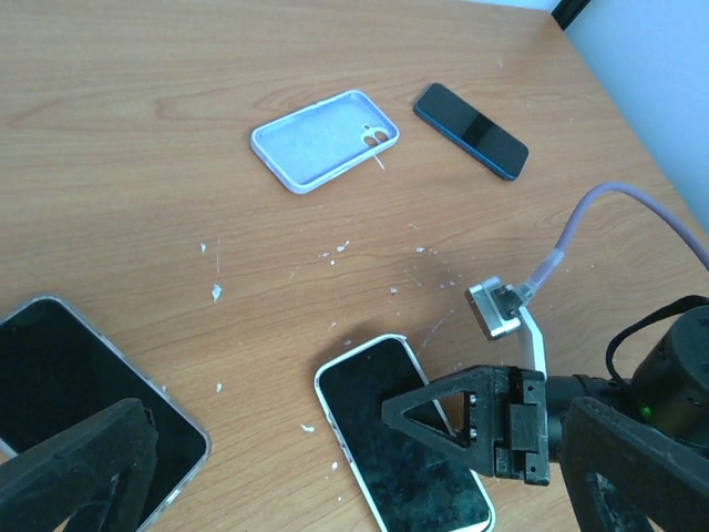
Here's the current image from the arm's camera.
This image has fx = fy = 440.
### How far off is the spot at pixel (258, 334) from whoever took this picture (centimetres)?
Around 32.5 centimetres.

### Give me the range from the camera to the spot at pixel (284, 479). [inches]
Around 11.4 inches.

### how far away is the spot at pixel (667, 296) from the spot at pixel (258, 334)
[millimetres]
Around 495 millimetres.

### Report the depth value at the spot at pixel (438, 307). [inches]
Around 15.5 inches.

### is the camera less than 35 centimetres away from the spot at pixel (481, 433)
Yes.

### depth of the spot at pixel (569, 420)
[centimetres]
Around 9.0 centimetres.

